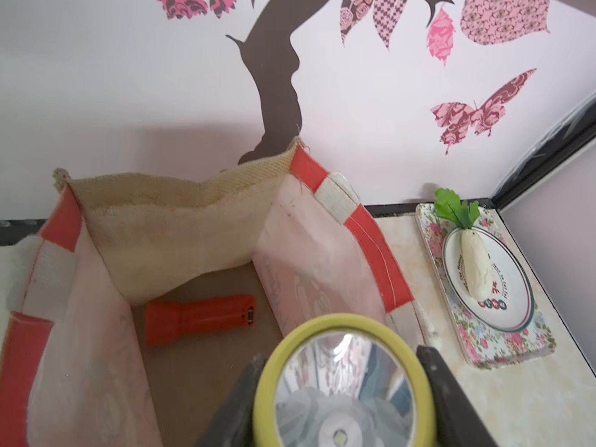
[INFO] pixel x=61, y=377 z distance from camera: 20 cm
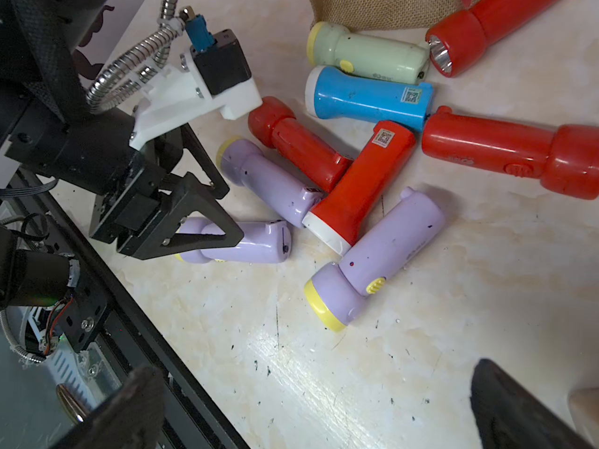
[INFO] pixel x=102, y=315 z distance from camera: 40 cm
